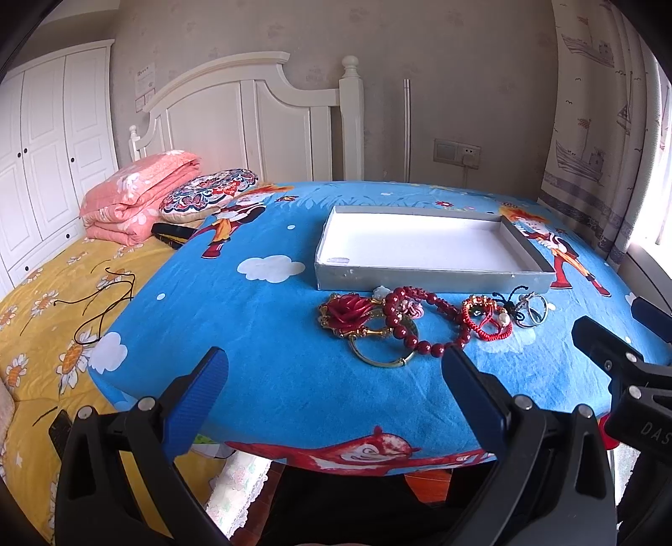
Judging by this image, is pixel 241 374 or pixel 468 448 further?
pixel 241 374

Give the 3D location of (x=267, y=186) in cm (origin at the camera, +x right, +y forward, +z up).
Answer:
(-17.1, 61.2, 22.8)

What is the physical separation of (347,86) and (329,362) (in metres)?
0.891

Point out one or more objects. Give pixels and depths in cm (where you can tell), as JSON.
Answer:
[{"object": "folded pink quilt", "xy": [139, 193], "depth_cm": 78.1}, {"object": "dark red bead bracelet", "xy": [414, 332]}, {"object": "gold bangle", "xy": [379, 357]}, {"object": "red rose brooch", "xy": [348, 310], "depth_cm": 21.4}, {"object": "shallow grey box", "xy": [433, 282], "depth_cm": 25.7}, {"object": "red braided cord bracelet", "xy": [486, 321]}]

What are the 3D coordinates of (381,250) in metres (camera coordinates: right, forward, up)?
(0.061, 0.333, 0.034)

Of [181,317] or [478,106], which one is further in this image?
[478,106]

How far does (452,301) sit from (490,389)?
0.196 meters

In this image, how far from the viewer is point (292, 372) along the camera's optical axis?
0.634ft

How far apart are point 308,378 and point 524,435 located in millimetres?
162

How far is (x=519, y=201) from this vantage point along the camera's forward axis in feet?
1.803

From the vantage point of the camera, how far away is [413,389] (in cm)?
17.5

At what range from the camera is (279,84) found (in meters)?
0.793

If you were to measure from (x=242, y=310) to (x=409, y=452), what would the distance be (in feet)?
0.667

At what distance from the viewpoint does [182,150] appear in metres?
1.003

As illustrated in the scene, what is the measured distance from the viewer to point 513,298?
0.810 ft

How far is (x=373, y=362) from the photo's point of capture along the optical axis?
0.196 meters

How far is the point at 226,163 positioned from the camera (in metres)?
1.064

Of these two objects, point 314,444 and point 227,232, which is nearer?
point 314,444
